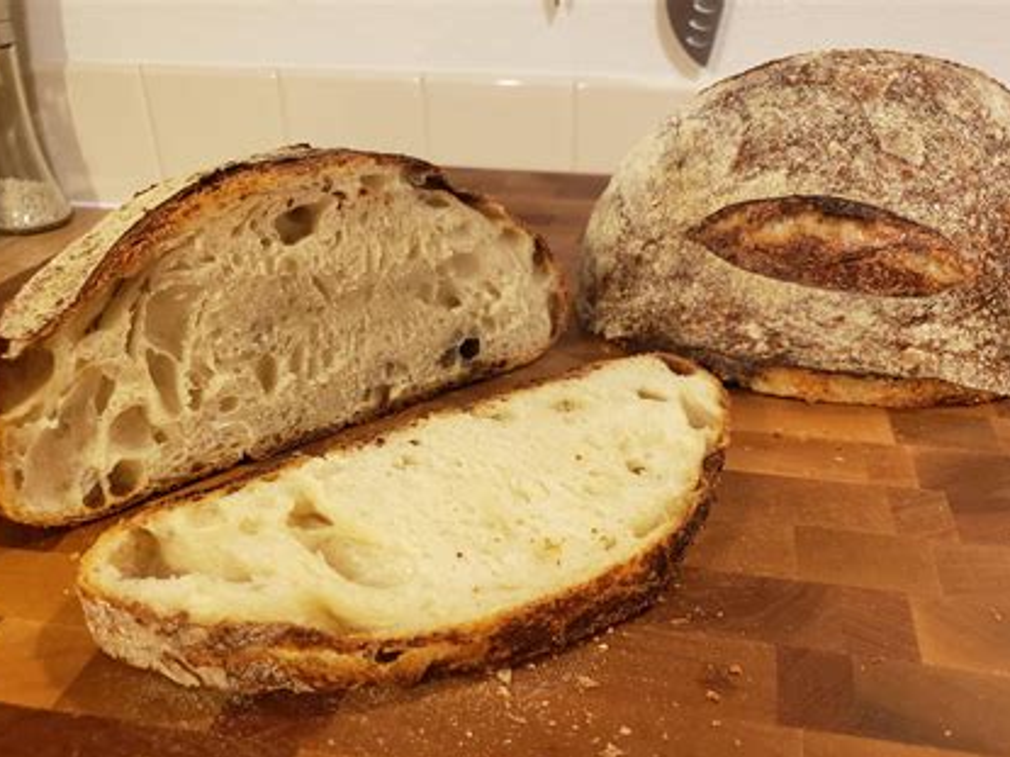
From the camera, how far is the round sourdough loaf at (853, 237)?
A: 25.5 cm
B: 56.9 cm
C: 85.0 cm
D: 38.1 cm
B: 56.9 cm
The slice of bread at (424, 541): less than 20 cm from camera?
A: No
B: Yes
A: No
Please verify whether the lens is less than 100 cm from the spot at (994, 561).
A: No
B: Yes
B: Yes
